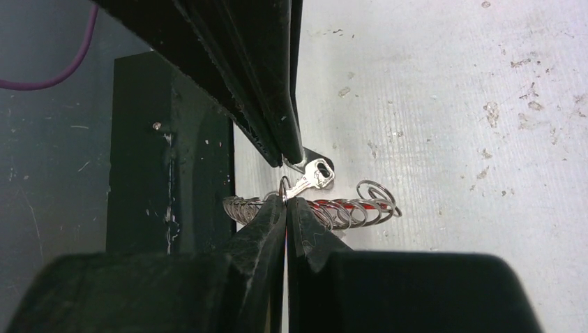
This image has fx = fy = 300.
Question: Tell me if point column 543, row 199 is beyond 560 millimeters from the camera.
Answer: nope

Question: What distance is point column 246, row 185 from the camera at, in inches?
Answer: approx. 11.0 inches

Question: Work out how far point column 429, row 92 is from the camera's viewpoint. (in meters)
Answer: approx. 0.262 meters

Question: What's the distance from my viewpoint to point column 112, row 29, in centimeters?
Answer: approx. 34.6 centimeters

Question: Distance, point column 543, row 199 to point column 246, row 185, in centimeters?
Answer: approx. 24.1 centimeters

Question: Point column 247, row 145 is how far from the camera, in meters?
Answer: approx. 0.288 meters

